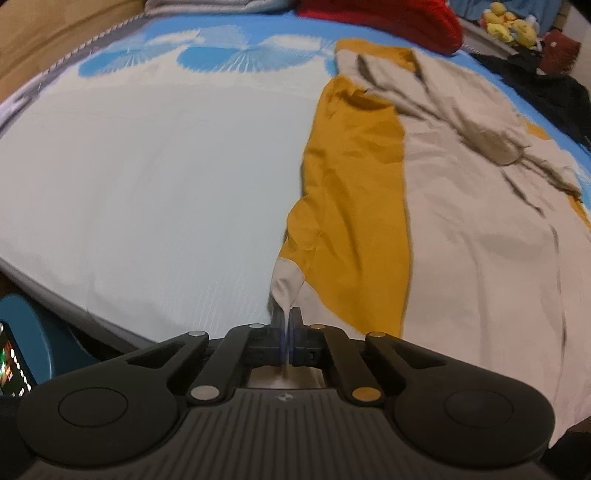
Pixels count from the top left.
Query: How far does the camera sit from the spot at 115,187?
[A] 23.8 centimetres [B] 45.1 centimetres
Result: A
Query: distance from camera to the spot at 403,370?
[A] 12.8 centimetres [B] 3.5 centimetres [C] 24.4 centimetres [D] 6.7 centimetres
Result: D
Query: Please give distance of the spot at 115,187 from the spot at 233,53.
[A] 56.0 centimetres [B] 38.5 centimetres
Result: B
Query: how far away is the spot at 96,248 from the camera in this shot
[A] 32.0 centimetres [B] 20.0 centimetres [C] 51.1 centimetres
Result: B
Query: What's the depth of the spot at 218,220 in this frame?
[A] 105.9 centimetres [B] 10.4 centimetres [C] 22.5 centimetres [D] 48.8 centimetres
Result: C
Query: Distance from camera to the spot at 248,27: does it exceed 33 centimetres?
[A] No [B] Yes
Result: B
